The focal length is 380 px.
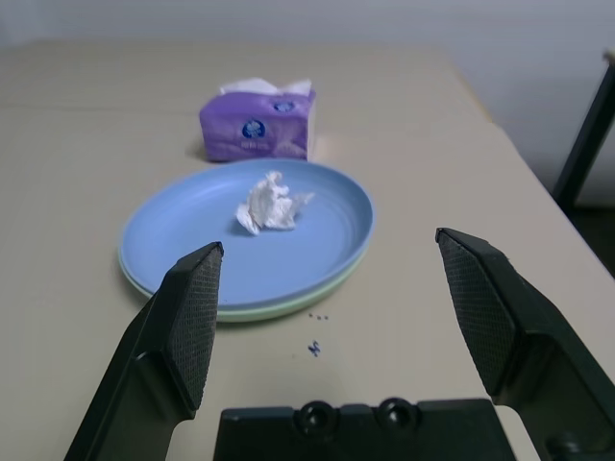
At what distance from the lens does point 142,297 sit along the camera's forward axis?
0.856 feet

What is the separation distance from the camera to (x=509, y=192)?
0.38 metres

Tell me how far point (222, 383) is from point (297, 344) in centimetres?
5.1

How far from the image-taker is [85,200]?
0.35 metres

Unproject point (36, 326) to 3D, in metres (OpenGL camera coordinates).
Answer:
(-0.165, -0.059, -0.232)

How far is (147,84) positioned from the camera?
629 millimetres

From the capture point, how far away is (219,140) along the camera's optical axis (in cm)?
41.4

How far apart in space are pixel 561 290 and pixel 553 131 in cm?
82.1

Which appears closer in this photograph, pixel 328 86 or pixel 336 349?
pixel 336 349

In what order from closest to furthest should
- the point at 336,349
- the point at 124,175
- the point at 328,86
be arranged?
the point at 336,349 → the point at 124,175 → the point at 328,86

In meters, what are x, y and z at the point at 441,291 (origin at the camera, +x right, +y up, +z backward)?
(0.102, -0.045, -0.276)

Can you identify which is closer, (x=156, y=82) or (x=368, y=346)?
(x=368, y=346)

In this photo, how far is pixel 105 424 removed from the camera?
0.218 feet

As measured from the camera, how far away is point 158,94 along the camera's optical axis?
59.1 cm

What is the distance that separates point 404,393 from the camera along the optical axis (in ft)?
0.72

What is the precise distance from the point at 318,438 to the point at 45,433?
0.19m

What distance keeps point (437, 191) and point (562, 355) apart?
327 mm

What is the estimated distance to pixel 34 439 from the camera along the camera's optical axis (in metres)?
0.18

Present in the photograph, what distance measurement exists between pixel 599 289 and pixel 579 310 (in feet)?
0.10

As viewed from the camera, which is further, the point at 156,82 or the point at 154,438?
the point at 156,82

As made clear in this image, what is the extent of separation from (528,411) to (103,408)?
91 mm

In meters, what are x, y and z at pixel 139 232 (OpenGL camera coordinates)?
(-0.126, -0.002, -0.293)

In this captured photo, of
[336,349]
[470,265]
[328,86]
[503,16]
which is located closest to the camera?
[470,265]
